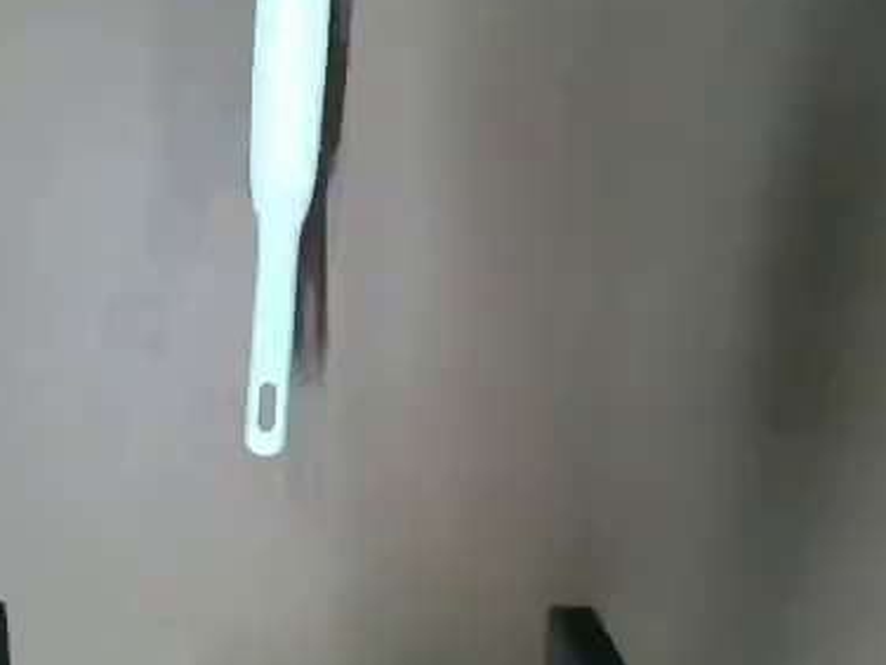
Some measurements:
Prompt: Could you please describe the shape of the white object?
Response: It is long and narrow, wider toward the top, with a rounded lower end that has an oblong hole in it.

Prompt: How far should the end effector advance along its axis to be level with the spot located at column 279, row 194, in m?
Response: 0.373 metres from the fingertips.

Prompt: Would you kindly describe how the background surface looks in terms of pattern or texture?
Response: Plain, with blurry shading

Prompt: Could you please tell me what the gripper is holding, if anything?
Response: Nothing visible

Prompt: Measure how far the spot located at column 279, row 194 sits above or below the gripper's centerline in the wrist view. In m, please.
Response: Estimate: 0.077 metres up.

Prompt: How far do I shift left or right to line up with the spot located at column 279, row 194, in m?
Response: Probably 0.028 metres to the left.

